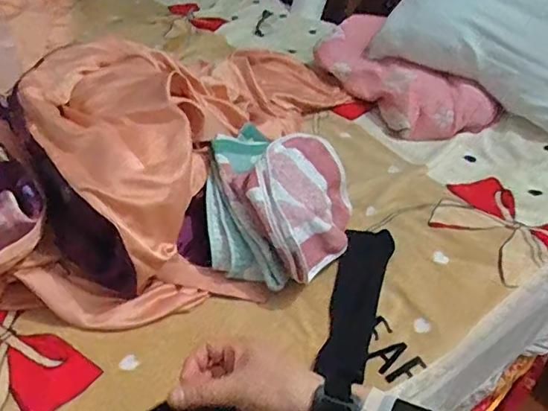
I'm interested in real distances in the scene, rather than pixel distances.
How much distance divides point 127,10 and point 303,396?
142.1 centimetres

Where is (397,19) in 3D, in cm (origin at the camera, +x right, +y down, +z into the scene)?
(28.4, -42.9, 125.7)

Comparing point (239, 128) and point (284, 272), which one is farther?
point (239, 128)

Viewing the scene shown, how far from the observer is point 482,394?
0.815m

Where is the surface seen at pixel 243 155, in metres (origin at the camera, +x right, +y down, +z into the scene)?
(-0.047, -0.076, 0.823)

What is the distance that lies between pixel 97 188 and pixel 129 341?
0.201 m

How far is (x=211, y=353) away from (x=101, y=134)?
1.238ft

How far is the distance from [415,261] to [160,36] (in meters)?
0.973

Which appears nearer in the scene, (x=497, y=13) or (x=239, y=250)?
(x=239, y=250)

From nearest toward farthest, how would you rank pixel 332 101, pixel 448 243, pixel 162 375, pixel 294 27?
pixel 162 375 → pixel 448 243 → pixel 332 101 → pixel 294 27

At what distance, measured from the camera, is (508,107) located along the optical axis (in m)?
1.040

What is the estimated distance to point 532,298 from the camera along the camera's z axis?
0.807 meters

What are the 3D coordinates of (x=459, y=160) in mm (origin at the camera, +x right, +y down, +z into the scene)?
(347, -84, 1018)

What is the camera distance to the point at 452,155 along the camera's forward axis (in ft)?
3.351

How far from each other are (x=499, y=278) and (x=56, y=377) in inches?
24.56

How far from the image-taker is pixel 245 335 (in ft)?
2.316

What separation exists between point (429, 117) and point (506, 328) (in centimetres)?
45.6

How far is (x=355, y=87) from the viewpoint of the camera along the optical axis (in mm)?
1156

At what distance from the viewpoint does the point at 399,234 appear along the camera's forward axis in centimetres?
83.3

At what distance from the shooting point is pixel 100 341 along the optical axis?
2.309 ft

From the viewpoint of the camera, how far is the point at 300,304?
74.9cm

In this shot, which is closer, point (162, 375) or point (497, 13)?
point (162, 375)

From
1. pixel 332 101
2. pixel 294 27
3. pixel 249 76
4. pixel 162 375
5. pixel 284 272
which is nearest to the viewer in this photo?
pixel 162 375
